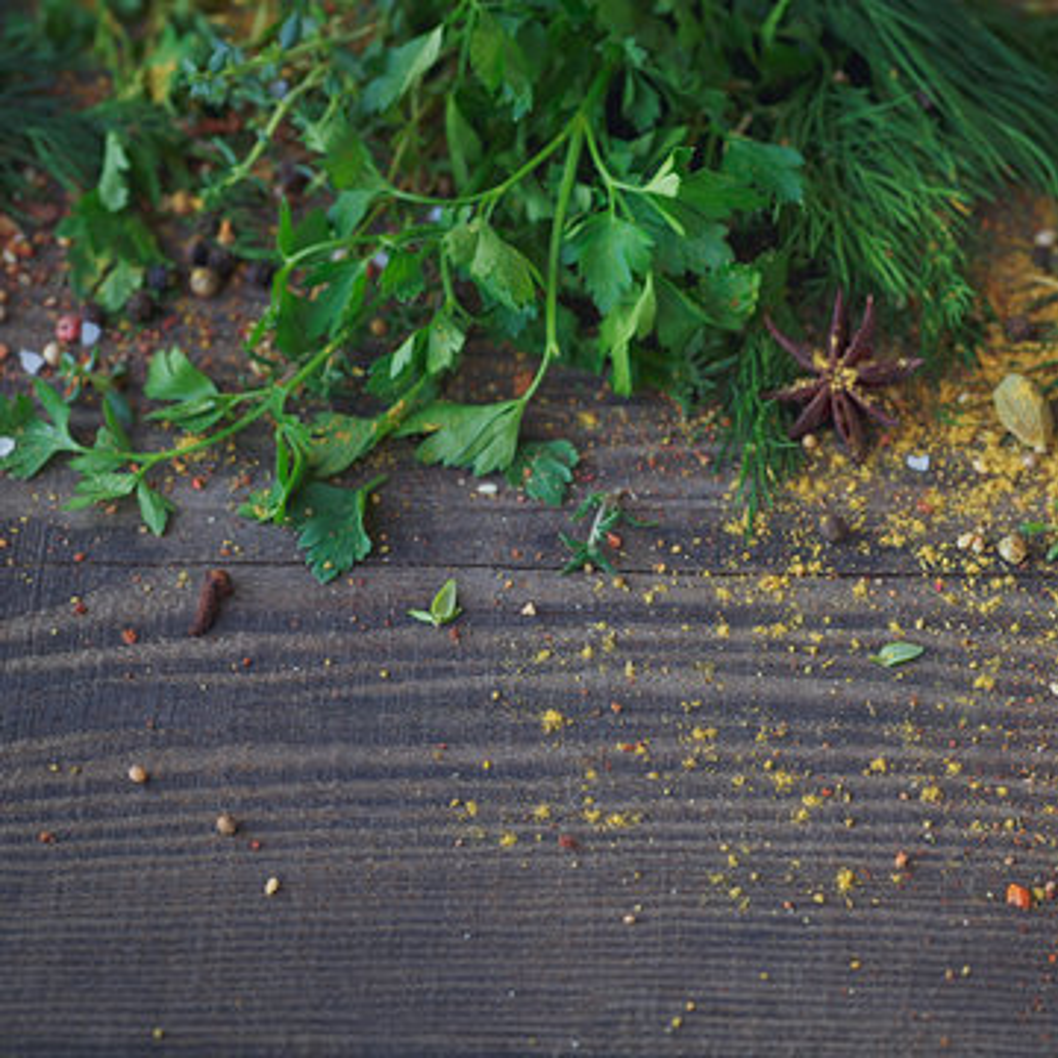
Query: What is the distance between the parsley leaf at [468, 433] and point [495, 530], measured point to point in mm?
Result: 16 mm
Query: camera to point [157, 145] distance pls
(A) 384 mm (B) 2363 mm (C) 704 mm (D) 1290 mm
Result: (A) 384 mm
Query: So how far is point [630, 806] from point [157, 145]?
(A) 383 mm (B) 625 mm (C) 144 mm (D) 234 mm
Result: (C) 144 mm
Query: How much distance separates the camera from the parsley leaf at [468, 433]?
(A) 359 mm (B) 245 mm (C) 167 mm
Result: (A) 359 mm
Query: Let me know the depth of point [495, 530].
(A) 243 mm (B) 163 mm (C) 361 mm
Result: (C) 361 mm
